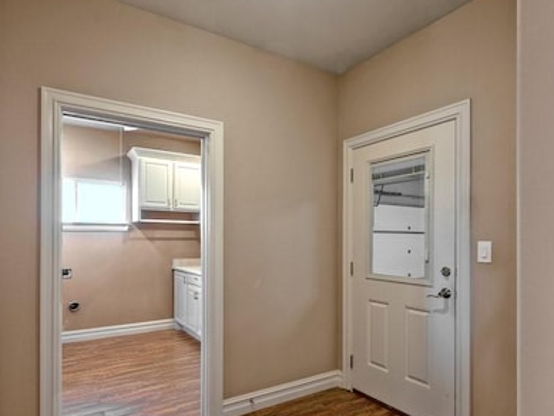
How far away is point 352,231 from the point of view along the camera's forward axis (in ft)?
9.82

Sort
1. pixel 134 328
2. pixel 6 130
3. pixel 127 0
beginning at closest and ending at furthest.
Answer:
1. pixel 6 130
2. pixel 127 0
3. pixel 134 328

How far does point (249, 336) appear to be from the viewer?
8.52ft

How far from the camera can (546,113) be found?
3.38 feet

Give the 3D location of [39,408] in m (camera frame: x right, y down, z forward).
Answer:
(-1.29, 1.09, 1.85)

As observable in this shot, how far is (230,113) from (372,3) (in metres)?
1.15

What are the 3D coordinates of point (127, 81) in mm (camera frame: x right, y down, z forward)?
(-925, -768, 2288)

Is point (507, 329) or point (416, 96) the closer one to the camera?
point (507, 329)

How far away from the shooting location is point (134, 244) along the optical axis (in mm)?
4896

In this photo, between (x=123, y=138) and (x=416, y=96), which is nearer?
(x=416, y=96)

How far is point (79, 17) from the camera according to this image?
218 cm

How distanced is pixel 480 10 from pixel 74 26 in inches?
94.1

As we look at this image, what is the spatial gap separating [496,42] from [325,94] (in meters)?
1.34

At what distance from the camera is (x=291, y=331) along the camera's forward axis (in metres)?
2.79

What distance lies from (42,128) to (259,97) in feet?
4.84

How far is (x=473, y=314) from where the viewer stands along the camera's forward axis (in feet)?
6.90

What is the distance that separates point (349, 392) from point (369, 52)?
2745 mm

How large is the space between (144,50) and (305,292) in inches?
82.0

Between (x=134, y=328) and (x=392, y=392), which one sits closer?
(x=392, y=392)

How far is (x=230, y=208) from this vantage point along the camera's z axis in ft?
8.52

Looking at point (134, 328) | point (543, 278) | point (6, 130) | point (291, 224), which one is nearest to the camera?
point (543, 278)

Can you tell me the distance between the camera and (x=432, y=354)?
231 centimetres

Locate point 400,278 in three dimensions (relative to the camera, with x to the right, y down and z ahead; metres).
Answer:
(0.91, 0.53, 2.57)
